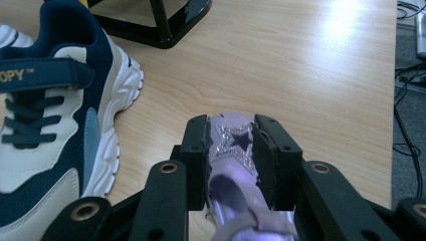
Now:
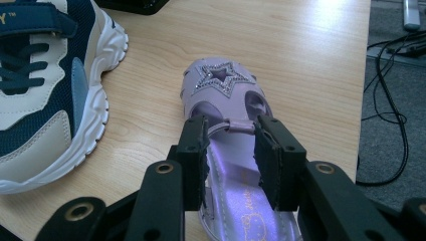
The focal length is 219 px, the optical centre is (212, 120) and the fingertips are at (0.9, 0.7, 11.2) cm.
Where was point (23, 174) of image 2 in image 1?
out of view
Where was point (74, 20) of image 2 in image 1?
[92, 68]
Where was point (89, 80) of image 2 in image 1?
[102, 128]
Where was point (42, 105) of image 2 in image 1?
[52, 164]
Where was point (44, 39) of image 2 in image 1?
[60, 92]
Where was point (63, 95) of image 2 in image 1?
[75, 151]
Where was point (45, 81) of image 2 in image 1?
[57, 137]
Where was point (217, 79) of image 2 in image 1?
[239, 148]
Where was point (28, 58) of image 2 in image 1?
[42, 111]
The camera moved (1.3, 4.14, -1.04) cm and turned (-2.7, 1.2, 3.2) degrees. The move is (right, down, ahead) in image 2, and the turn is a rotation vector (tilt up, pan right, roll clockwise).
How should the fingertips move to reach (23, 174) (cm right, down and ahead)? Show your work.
Same point in image 1: out of view, so can't triangulate
Estimated depth ≈ 15.0 cm
Right of the camera ≈ -13.1 cm
Down from the camera ≈ 3.8 cm
From the fingertips = (right, down, depth) - fingertips = (-13.1, 3.8, 15.0) - (0.9, 0.7, 11.2) = (-14.0, 3.1, 3.8) cm
Between the fingers? no
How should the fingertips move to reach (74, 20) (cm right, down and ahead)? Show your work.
Same point in image 1: (92, 68)
Lens distortion: small
With the camera's turn undone = (92, 68) rotated by (2.7, -1.2, -3.2) degrees = (81, 63)
Parallax in y = 63 - 20 = 43 px
Pixels from centre = 63 - 120 = -57 px
Depth = (focal length * move down - pixels from centre * move ahead) / parallax = (219 * 4.14 - (-57) * (-1.04)) / 43 = (906.66 - 59.28) / 43 = 847.38 / 43 = 19.7 cm
Right of the camera = (x - centre x) * depth / focal length = (74 - 212) * 19.7 / 219 = -12.4 cm
Down from the camera = (y - centre y) * depth / focal length = (20 - 120) * 19.7 / 219 = -9.0 cm
From the fingertips = (right, down, depth) - fingertips = (-12.4, -9.0, 19.7) - (0.9, 0.7, 11.2) = (-13.3, -9.7, 8.5) cm
Between the fingers? no
